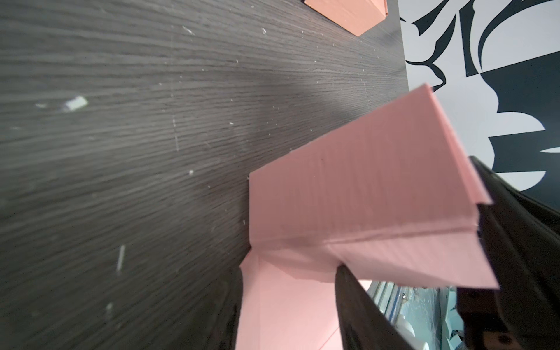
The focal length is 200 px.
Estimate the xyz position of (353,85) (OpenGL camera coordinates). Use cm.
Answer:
(8.9, 10.2, -26.6)

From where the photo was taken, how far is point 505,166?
536 millimetres

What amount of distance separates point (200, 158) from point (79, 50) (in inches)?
2.27

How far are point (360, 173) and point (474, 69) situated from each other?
70.2cm

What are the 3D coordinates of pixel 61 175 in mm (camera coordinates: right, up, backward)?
(-79, -3, -68)

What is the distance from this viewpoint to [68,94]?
0.071 m

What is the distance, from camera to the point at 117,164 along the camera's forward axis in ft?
0.261

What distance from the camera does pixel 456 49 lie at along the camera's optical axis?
0.540 m

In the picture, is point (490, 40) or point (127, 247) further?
point (490, 40)

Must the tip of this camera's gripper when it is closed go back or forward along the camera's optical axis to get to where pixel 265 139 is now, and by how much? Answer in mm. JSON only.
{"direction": "forward", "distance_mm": 47}

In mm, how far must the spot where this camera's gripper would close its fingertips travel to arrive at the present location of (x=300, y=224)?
27

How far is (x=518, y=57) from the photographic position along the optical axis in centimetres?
47.6

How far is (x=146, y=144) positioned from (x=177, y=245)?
46mm

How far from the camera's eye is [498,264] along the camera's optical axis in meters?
0.101

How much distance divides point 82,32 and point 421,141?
12.8 centimetres

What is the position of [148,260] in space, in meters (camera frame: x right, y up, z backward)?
(-0.061, -0.038, -0.085)

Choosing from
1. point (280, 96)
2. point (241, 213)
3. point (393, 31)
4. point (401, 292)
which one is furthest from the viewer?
point (393, 31)

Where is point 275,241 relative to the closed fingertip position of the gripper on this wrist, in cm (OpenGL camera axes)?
(-0.6, 1.4, -1.0)

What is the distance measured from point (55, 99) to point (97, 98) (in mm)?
11

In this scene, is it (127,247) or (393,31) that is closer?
(127,247)

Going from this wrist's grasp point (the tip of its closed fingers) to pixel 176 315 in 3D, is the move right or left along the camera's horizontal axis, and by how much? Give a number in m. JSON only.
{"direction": "left", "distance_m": 0.051}

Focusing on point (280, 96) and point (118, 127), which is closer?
point (118, 127)

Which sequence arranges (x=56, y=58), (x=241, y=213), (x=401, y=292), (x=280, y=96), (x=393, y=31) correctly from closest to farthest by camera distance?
(x=56, y=58), (x=241, y=213), (x=280, y=96), (x=401, y=292), (x=393, y=31)

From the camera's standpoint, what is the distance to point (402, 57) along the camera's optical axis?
540mm

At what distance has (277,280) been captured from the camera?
0.140m

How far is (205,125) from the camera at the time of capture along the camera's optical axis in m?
0.108

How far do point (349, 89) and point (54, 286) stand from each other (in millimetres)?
279
